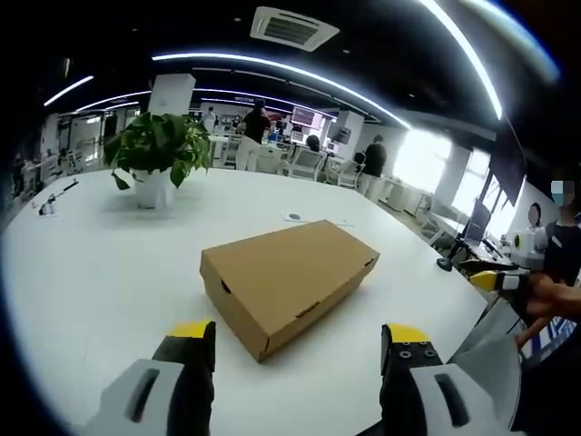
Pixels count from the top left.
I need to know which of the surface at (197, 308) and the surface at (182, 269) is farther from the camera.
surface at (182, 269)

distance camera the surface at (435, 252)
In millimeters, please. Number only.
754

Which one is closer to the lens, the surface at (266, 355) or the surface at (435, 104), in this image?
surface at (266, 355)

